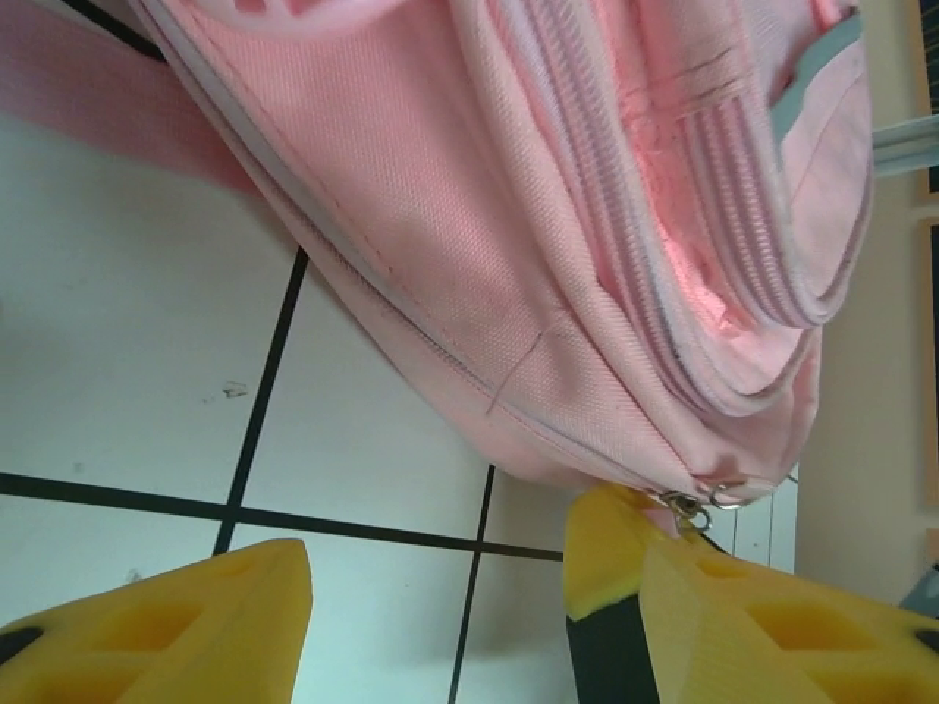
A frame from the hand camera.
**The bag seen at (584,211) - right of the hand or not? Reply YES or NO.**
YES.

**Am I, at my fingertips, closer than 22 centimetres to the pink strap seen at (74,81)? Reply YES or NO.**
YES.

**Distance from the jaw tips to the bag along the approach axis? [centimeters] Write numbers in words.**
Four centimetres.

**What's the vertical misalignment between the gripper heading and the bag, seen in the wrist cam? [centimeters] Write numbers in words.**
Up by five centimetres.

